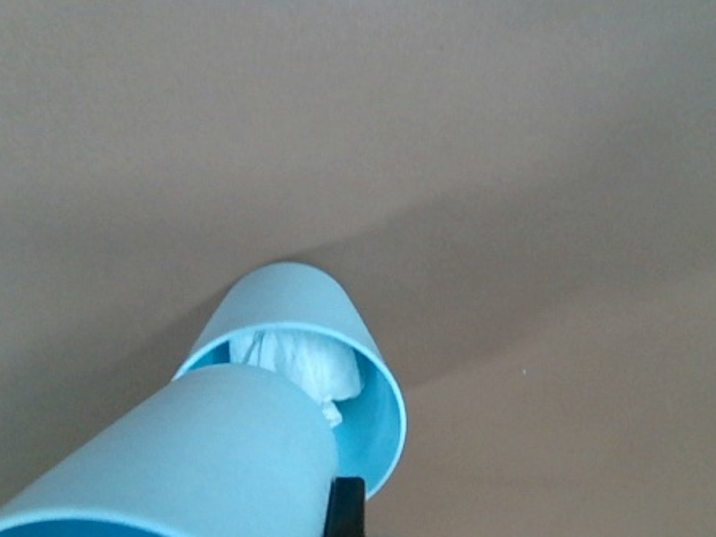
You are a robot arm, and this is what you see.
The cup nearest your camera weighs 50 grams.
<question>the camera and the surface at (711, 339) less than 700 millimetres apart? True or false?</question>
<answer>true</answer>
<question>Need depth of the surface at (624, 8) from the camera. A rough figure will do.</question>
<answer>That's 239 millimetres.</answer>
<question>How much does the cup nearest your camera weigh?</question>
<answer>It weighs 50 grams.</answer>
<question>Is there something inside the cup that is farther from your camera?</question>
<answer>Yes, there is.</answer>
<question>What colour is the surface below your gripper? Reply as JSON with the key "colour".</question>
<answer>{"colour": "brown"}</answer>
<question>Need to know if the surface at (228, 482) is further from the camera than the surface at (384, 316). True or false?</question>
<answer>false</answer>
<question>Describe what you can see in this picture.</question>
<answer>Two light blue cups are seen from above over a plain brown surface, one close to the camera and the other behind it with crumpled white material inside.</answer>
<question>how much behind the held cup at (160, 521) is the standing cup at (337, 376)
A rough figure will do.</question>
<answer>116 millimetres.</answer>
